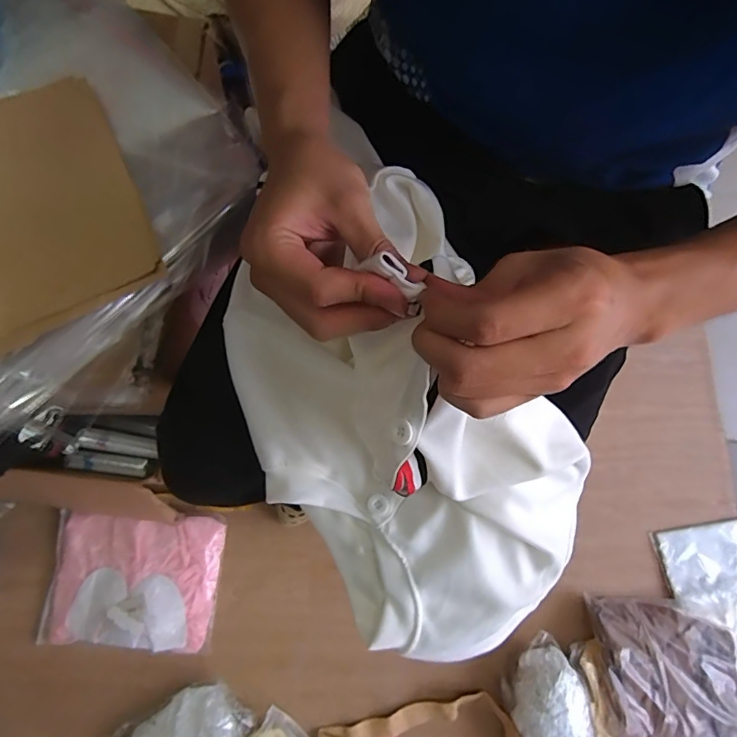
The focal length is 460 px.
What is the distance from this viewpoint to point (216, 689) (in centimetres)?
82.4

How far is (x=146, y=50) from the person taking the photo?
471 millimetres

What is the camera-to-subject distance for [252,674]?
846 mm

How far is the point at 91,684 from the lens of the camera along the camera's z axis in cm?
85.8

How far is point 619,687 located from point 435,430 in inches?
31.54

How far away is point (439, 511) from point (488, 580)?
67 millimetres

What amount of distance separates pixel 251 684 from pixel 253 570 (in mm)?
189

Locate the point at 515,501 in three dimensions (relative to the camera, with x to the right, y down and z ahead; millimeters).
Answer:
(111, 101, 350)

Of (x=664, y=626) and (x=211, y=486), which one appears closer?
(x=211, y=486)

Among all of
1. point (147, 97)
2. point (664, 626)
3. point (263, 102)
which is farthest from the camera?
point (664, 626)

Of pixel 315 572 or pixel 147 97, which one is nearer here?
pixel 147 97

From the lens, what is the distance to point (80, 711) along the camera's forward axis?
0.844 meters

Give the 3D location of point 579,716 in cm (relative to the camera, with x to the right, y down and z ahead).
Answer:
(35.6, 58.7, 77.9)

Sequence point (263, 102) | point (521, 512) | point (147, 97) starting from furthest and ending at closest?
point (147, 97), point (521, 512), point (263, 102)

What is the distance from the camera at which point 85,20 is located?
1.486ft

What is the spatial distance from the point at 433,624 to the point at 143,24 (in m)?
0.637

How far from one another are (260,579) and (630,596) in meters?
0.711

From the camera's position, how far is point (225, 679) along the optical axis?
0.834 m

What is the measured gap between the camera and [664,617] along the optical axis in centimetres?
85.1

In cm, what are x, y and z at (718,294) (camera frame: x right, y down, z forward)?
(19.8, -4.2, 26.2)

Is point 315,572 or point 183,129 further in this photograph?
point 315,572

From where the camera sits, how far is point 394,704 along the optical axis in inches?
33.36

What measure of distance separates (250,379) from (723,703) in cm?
101.0
